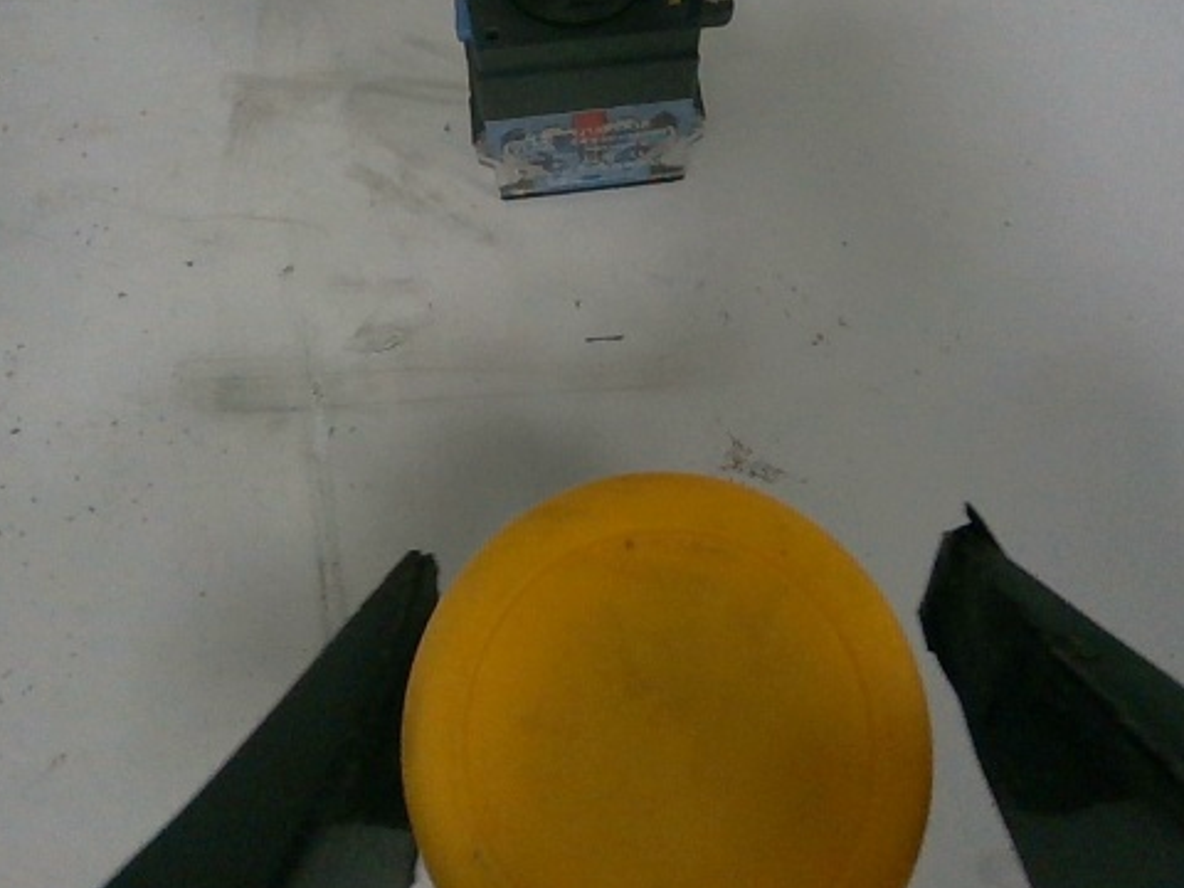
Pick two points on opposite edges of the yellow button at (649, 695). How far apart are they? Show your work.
Actual size ≈ 3.8 cm
Edge pixels: (408, 695), (923, 695)
Size in the image = 923 - 408 = 515 px
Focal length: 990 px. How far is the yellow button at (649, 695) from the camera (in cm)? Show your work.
Depth = focal length * actual size / size in the image = 990 * 3.8 / 515 = 7.3 cm
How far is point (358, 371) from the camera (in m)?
0.16
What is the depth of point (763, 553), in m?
0.07
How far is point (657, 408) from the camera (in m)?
0.15
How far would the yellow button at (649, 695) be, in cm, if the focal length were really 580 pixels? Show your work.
Depth = focal length * actual size / size in the image = 580 * 3.8 / 515 = 4.3 cm
